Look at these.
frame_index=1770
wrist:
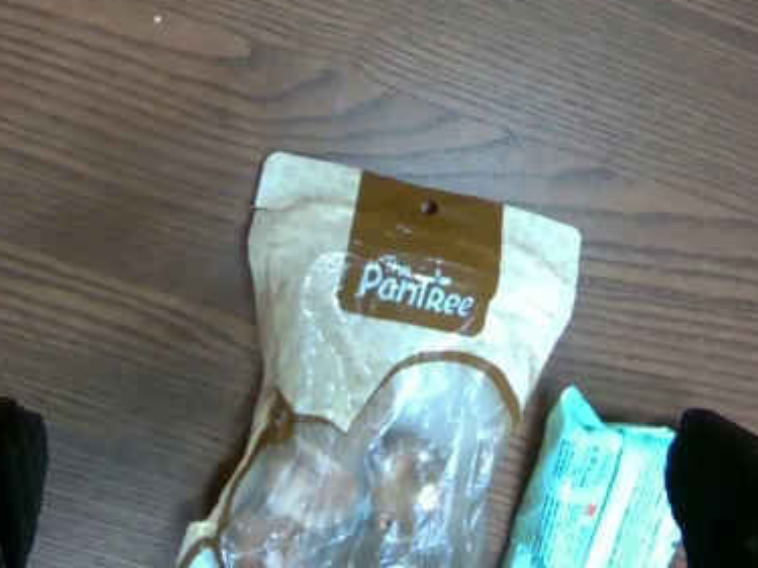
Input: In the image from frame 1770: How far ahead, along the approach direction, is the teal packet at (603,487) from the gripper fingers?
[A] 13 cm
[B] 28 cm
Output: A
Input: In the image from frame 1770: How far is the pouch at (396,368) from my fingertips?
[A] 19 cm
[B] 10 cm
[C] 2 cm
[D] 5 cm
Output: A
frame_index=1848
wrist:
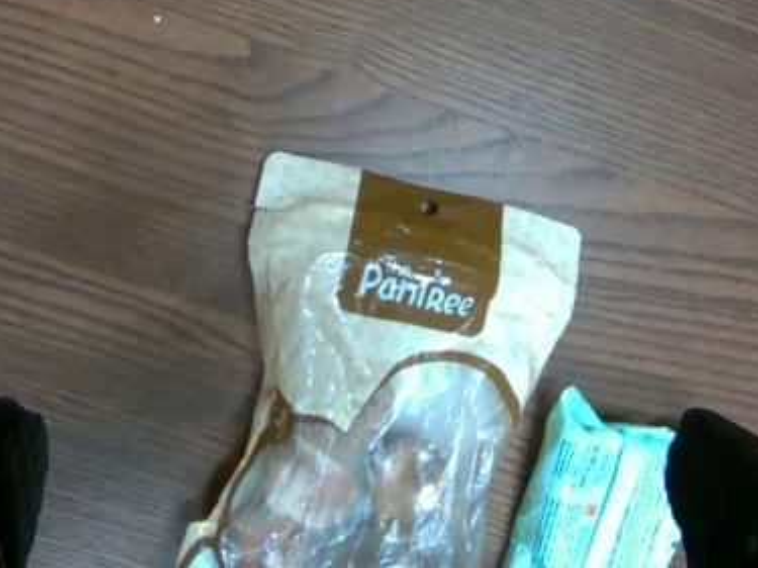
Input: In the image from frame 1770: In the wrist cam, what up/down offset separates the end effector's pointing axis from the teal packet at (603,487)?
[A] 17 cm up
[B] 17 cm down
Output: B
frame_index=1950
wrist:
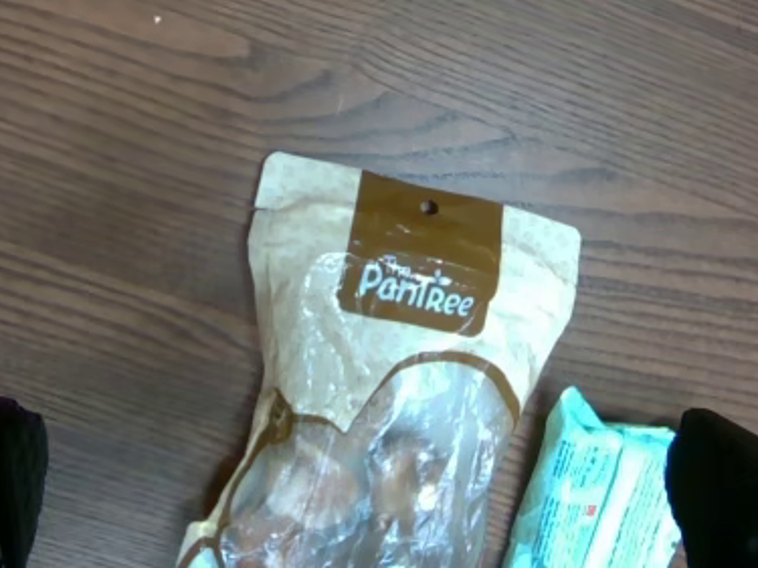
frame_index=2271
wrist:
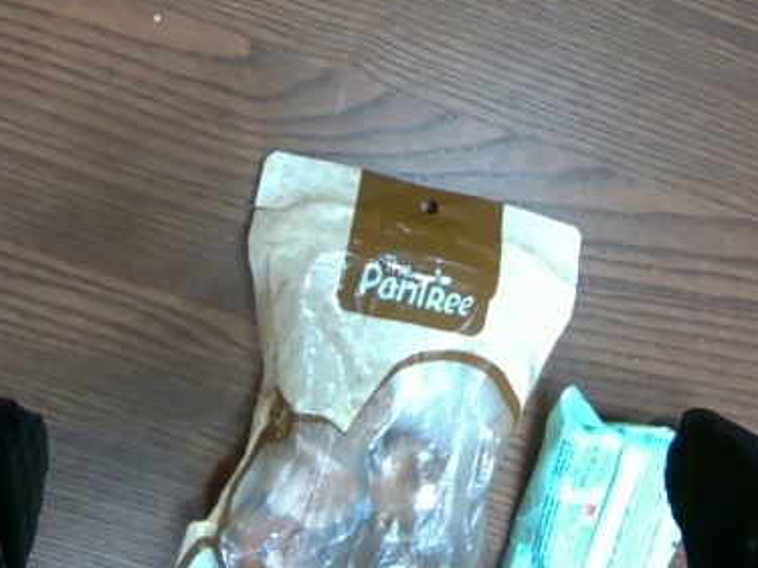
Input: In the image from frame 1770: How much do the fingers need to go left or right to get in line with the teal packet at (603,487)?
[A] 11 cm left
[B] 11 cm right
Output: B
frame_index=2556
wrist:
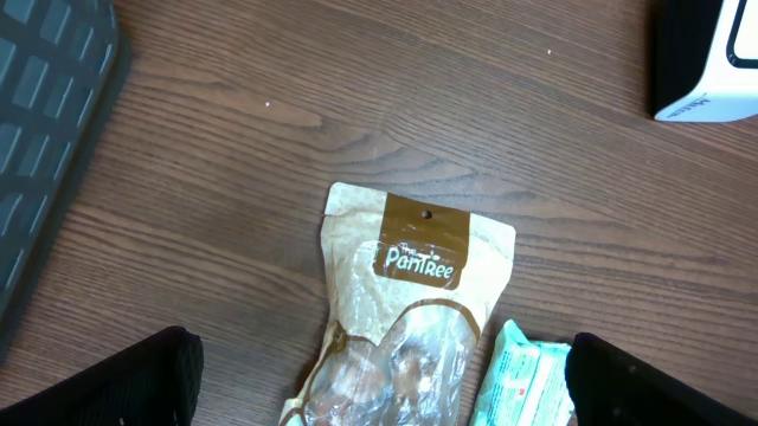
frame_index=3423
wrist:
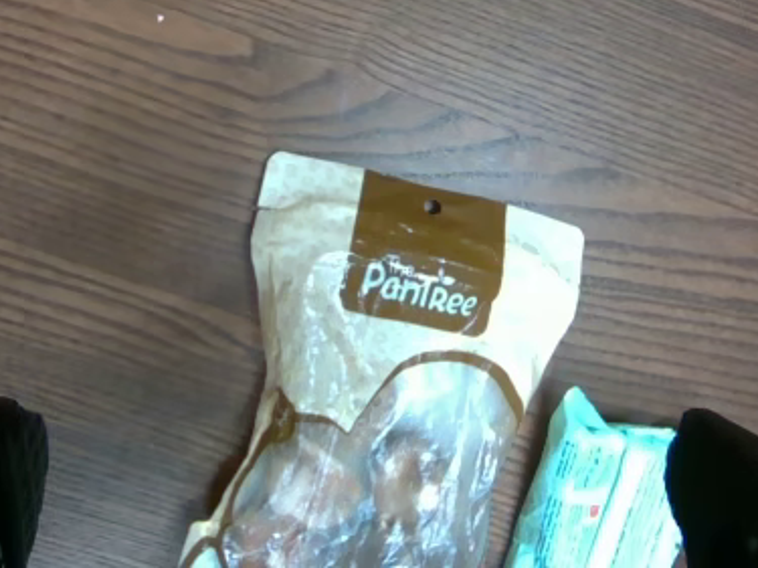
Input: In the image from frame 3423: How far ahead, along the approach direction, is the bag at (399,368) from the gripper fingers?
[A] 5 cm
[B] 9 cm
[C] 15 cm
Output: C
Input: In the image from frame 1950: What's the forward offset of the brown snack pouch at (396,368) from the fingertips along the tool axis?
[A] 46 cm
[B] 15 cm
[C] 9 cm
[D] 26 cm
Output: B
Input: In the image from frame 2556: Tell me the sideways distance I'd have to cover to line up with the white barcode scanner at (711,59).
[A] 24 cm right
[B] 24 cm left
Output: A
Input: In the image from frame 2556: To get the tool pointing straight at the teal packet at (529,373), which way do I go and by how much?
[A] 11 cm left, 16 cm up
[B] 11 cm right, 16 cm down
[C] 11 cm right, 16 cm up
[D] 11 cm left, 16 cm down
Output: B
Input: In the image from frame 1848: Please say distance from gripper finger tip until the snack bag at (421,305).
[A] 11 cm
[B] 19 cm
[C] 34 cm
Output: B
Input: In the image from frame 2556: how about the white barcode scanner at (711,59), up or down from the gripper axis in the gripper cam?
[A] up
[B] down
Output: A
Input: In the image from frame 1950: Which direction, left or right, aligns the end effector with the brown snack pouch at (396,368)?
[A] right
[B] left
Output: A
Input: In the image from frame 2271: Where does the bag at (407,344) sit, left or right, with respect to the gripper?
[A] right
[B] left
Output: A
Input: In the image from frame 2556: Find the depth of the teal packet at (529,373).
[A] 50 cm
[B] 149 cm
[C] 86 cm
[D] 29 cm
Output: D
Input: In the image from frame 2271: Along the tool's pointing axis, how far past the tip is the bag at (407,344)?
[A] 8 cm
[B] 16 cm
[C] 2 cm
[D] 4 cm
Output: B
